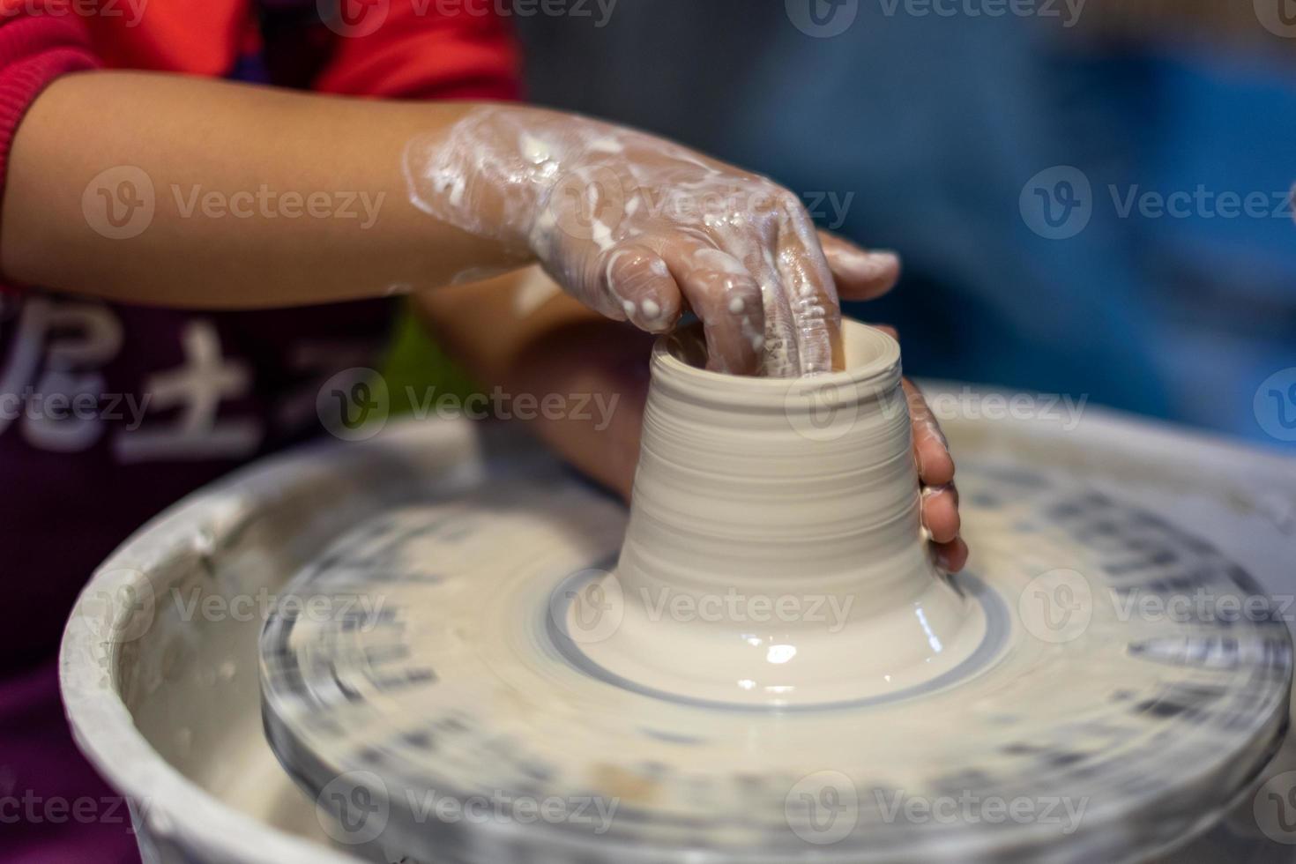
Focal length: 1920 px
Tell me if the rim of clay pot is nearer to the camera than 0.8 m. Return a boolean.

true

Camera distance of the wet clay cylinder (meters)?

0.561 m

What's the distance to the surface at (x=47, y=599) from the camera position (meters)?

0.715 m

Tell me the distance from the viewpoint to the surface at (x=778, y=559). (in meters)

0.563 m

